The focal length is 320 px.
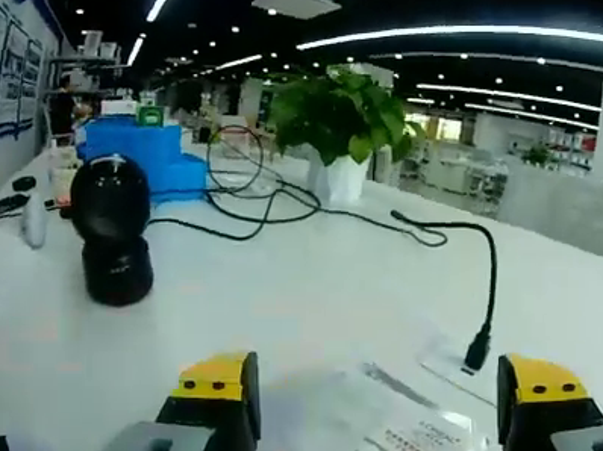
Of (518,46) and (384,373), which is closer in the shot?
(384,373)

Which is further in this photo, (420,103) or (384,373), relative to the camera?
(420,103)

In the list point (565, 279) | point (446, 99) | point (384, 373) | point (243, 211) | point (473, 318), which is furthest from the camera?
point (446, 99)

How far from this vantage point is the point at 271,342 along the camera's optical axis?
0.264 m

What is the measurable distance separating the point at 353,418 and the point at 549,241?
670 mm

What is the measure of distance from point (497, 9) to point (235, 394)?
4.210 meters

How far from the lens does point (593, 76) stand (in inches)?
115.45

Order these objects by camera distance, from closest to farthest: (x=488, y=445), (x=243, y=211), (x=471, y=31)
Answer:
(x=488, y=445), (x=243, y=211), (x=471, y=31)

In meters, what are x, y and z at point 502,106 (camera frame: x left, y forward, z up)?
(-3.113, 4.131, 1.925)

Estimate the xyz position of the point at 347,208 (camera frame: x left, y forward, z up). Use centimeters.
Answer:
(-10.1, 70.0, 3.8)

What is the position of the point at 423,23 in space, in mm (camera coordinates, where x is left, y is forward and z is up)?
(-1530, 3592, 2837)

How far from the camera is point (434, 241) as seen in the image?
53.4 cm

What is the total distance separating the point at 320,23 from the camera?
435.6cm

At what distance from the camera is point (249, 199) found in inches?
27.42

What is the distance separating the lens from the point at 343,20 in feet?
13.436

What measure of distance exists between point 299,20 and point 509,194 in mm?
4710

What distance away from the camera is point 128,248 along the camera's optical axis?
0.925 feet

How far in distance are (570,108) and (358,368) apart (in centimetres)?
564.3

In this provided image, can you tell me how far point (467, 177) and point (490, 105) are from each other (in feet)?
5.773

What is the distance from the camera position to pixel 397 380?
0.220 metres

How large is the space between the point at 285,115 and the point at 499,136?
4.915 meters

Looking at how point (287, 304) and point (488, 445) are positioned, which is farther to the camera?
point (287, 304)

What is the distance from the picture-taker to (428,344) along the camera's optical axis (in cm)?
26.4
